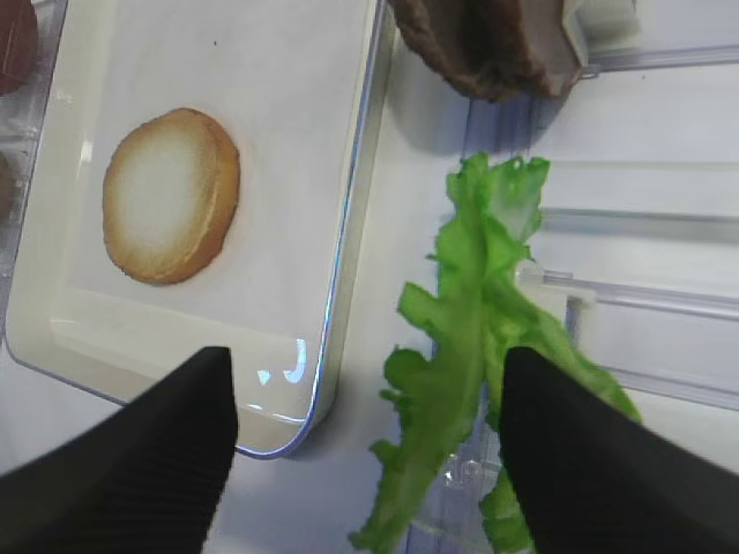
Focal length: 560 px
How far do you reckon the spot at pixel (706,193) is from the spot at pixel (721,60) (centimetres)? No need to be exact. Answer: 5 cm
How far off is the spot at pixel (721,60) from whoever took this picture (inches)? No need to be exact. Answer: 8 in
